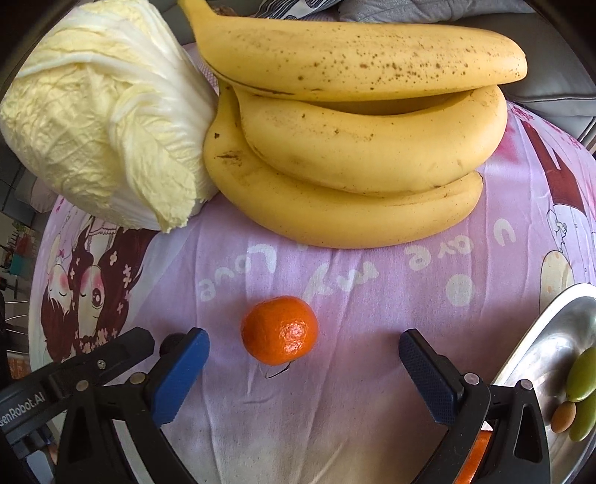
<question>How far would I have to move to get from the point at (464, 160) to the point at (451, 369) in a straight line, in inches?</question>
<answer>3.5 inches</answer>
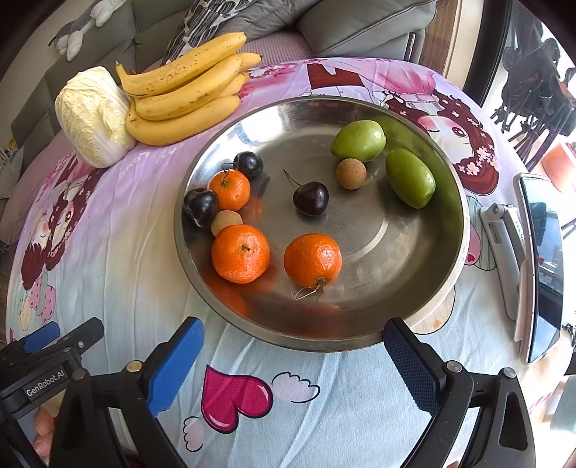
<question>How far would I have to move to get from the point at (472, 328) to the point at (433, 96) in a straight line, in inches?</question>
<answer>12.5 inches</answer>
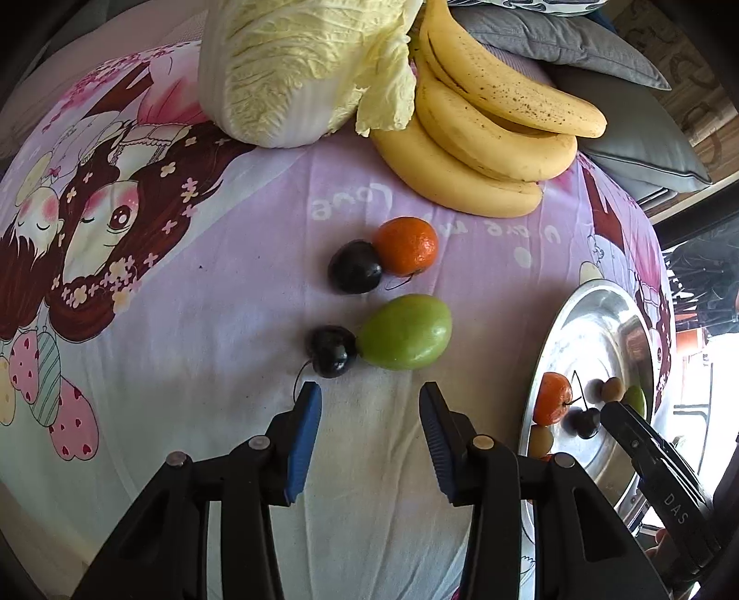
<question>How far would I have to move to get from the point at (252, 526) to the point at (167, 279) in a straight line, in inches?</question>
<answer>5.8 inches</answer>
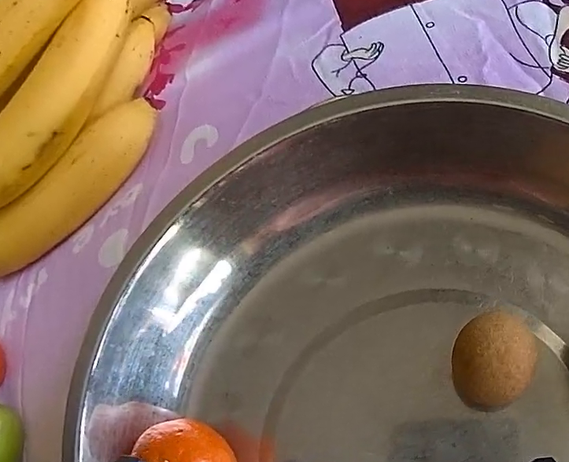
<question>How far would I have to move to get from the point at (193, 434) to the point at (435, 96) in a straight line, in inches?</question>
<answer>5.2 inches</answer>
